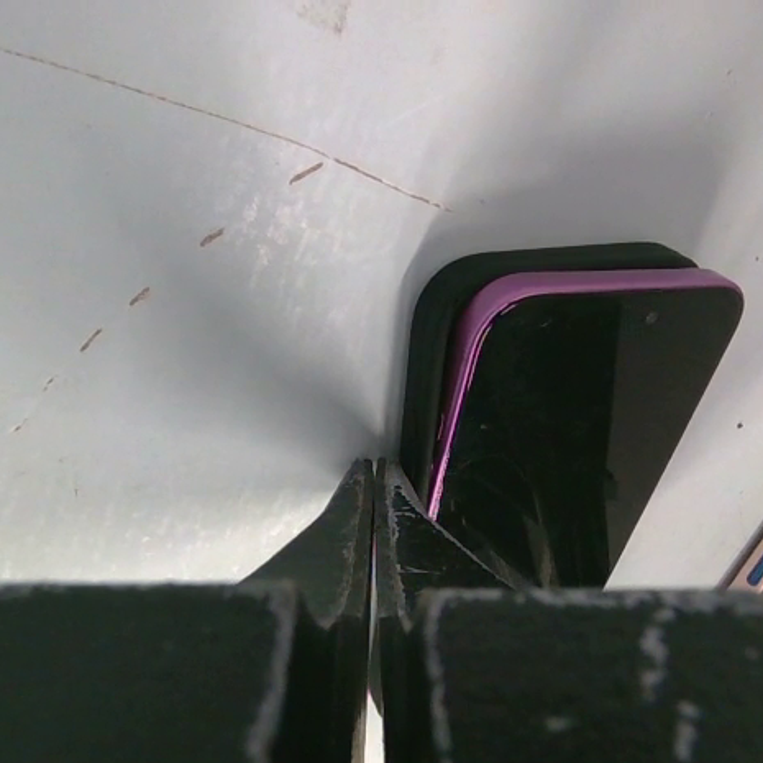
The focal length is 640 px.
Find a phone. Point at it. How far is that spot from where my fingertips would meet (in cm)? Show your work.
Where the fingertips would meet: pixel (374, 475), depth ≈ 14.9 cm
Phone: pixel (580, 370), depth ≈ 14.6 cm
Forward = object depth - fingertip depth = 14.6 - 14.9 = -0.3 cm
Right of the fingertips ≈ 4.7 cm
Down from the fingertips ≈ -2.4 cm
Total distance = sqrt(forward^2 + right^2 + down^2) = sqrt((-0.3)^2 + 4.7^2 + (-2.4)^2) = 5.3 cm
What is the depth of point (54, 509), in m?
0.12
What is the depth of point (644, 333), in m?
0.15
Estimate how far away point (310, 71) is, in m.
0.10
